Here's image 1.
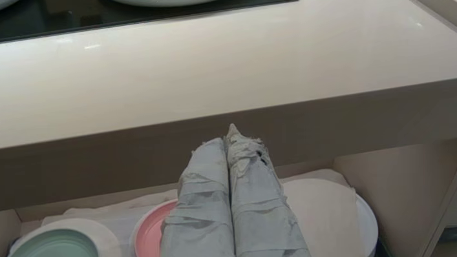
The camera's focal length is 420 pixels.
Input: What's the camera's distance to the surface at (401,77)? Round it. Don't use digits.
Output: forty-nine centimetres
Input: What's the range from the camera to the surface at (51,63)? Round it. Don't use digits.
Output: fifty-five centimetres
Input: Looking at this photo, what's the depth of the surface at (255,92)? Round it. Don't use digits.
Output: forty-eight centimetres
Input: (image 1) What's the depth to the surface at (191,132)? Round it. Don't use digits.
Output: forty-five centimetres
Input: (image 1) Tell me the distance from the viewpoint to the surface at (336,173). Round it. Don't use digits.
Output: ninety-eight centimetres
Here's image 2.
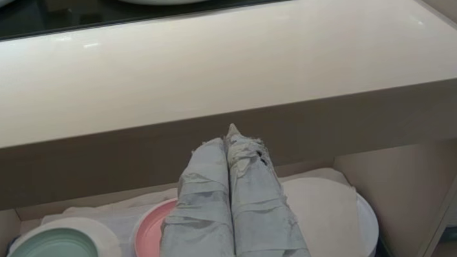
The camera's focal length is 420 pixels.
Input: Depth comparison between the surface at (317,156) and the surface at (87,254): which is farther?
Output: the surface at (87,254)
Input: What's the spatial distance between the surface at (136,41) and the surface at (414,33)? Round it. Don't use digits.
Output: thirty-seven centimetres
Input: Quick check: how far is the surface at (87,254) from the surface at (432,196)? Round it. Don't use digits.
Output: sixty-two centimetres
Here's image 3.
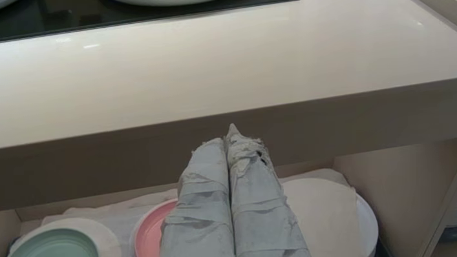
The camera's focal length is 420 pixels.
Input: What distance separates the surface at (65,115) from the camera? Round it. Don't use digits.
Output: forty-five centimetres
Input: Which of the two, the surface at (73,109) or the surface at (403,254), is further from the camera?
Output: the surface at (403,254)
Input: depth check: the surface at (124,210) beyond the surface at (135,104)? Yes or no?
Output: yes
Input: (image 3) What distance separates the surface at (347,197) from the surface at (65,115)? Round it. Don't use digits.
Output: sixty-four centimetres
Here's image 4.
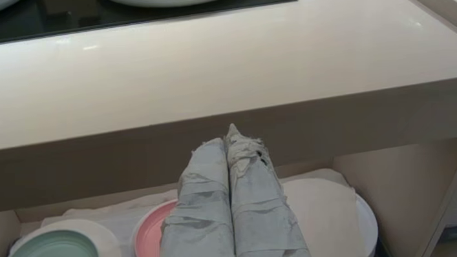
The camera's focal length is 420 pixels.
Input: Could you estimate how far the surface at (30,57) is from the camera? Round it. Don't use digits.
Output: fifty-seven centimetres
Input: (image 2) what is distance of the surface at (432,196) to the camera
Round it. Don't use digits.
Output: sixty-eight centimetres
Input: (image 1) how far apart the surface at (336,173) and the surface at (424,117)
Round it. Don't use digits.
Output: forty-eight centimetres
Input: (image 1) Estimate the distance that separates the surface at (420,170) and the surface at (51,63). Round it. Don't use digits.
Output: fifty-nine centimetres
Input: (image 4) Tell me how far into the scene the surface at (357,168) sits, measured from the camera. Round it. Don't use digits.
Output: ninety-two centimetres
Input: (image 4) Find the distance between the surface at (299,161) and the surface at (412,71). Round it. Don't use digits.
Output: sixteen centimetres
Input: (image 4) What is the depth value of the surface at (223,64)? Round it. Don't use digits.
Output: fifty-three centimetres
